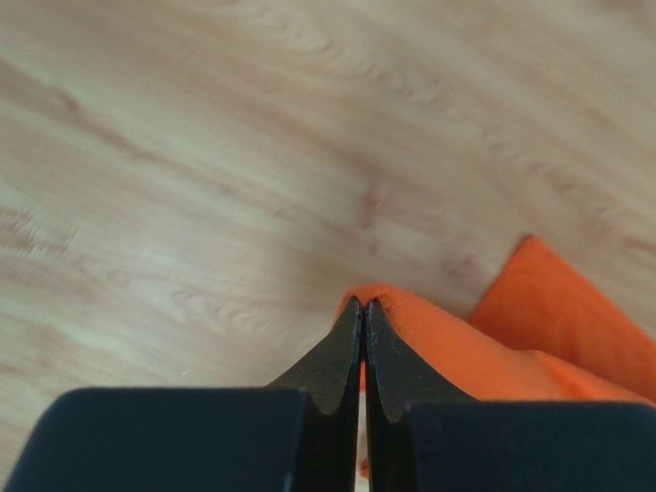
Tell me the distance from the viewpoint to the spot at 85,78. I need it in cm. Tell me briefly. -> Its depth is about 30 centimeters.
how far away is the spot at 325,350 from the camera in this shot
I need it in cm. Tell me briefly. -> Maybe 10 centimeters.
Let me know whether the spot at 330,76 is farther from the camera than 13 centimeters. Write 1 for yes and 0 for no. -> 1
